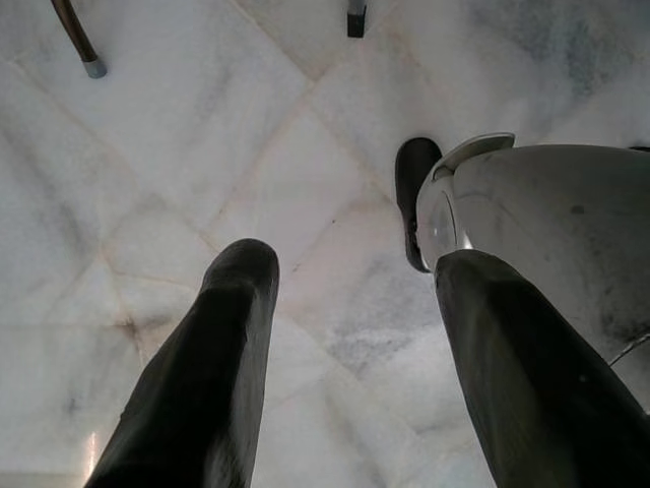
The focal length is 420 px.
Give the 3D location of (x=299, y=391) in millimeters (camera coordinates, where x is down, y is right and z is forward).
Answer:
(248, -51, 697)

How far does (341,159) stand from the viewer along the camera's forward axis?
602 mm

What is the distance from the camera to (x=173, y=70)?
588 mm

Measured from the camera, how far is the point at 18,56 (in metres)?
0.600

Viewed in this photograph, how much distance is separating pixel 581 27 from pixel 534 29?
0.058 m

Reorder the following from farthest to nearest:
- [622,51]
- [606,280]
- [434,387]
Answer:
1. [434,387]
2. [622,51]
3. [606,280]

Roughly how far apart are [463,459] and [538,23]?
677 millimetres

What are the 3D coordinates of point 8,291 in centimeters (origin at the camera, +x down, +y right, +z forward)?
(7.9, -54.6, 70.3)

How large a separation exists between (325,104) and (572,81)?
0.333 meters

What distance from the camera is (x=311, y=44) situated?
56.6cm

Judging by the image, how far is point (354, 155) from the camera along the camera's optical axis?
1.966 ft

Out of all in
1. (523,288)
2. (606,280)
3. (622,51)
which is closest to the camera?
(523,288)

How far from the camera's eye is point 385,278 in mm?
637

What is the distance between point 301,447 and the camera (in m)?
0.724

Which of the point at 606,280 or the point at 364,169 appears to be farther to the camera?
the point at 364,169

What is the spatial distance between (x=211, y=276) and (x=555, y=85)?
24.33 inches

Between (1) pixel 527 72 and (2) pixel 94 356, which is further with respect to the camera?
(2) pixel 94 356

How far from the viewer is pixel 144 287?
676mm

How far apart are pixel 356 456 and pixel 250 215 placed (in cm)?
45.5

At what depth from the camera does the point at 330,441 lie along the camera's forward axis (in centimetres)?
71.7

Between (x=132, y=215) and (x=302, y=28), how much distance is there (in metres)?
0.377

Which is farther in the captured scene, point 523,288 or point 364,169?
point 364,169

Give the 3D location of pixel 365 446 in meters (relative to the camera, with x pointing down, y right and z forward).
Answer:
(0.348, 0.061, 0.713)
